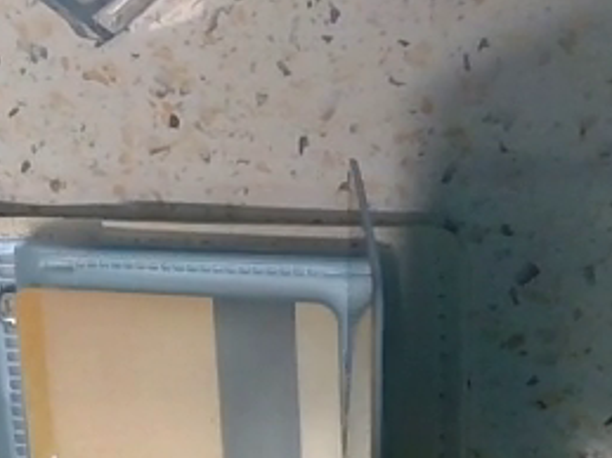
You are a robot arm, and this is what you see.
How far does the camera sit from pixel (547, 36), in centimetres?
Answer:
About 12.2 centimetres from the camera.
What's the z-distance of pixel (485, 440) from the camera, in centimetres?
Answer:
It's about 13.2 centimetres away.
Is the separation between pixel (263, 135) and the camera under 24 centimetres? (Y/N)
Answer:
Y.
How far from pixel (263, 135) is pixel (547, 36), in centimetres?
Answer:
About 4.4 centimetres, straight-line.
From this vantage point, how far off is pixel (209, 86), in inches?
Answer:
Close to 5.6 inches.
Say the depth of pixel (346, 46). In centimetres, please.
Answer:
I'd say 13.3 centimetres.
